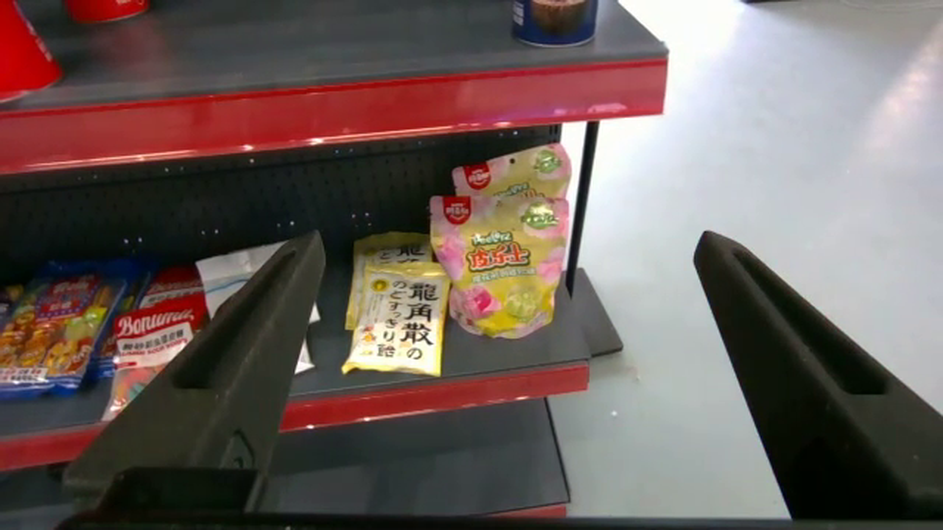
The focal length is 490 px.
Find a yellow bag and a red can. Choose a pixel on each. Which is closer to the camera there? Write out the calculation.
Yellow bag: at (401, 324), depth ~ 68.9 cm
Red can: at (31, 71), depth ~ 33.4 cm
Compare the depths: 33.4 < 68.9
Answer: red can
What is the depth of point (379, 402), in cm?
65.9
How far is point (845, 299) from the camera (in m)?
1.42
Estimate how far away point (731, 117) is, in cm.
203.4
